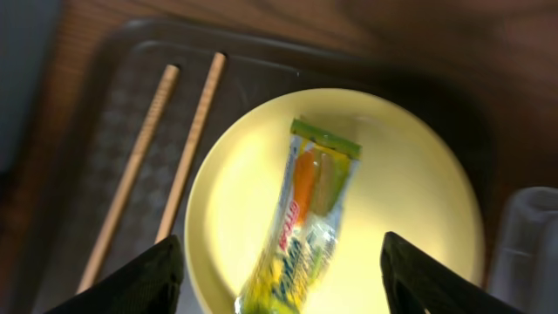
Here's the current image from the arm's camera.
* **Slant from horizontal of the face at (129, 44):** 3°
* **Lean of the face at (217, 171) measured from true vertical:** 55°
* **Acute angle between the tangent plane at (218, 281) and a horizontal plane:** 30°
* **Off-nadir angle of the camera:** 9°
